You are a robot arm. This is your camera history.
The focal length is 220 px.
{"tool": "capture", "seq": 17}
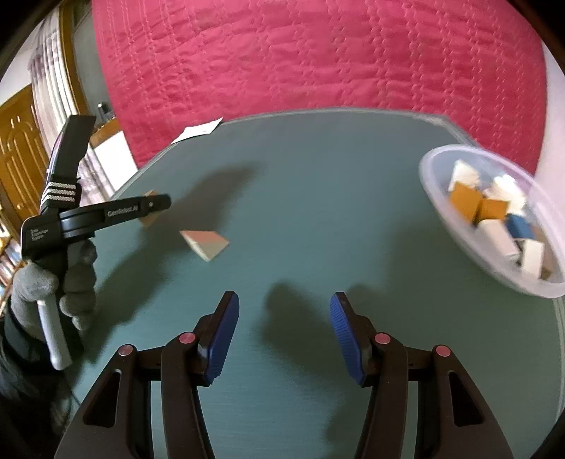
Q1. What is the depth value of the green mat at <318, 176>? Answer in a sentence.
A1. It's about 9.9 inches away.

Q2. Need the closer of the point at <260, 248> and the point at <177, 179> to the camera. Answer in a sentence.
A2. The point at <260, 248> is closer to the camera.

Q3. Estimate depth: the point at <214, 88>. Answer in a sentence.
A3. It's roughly 20.7 inches from the lens.

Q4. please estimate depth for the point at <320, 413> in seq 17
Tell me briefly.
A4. 3.5 inches.

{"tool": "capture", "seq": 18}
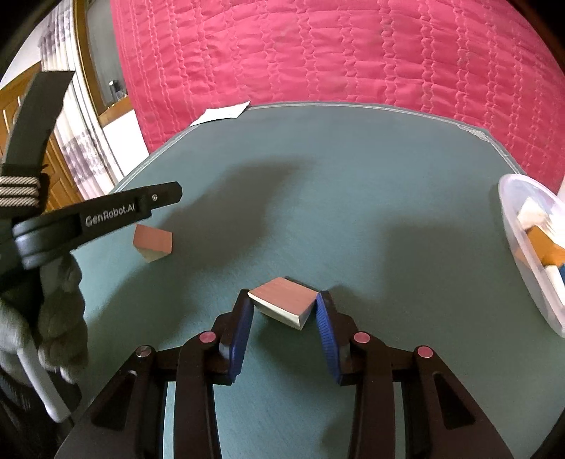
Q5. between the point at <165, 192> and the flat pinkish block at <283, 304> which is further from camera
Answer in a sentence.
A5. The point at <165, 192> is the more distant one.

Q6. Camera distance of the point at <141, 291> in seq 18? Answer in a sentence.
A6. I'd say 6.1 inches.

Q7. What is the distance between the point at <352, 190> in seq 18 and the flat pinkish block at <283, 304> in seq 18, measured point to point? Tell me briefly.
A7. Roughly 5.5 inches.

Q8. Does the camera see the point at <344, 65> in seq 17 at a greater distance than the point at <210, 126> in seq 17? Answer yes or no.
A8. no

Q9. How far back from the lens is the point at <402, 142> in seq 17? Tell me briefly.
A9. 11.3 inches, roughly.

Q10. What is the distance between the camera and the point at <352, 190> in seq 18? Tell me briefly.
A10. Roughly 7.9 inches.

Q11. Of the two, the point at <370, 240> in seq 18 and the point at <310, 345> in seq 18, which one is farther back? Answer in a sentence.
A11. The point at <370, 240> in seq 18 is the more distant one.

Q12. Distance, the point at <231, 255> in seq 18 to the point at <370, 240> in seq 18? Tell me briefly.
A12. Looks like 4.3 inches.

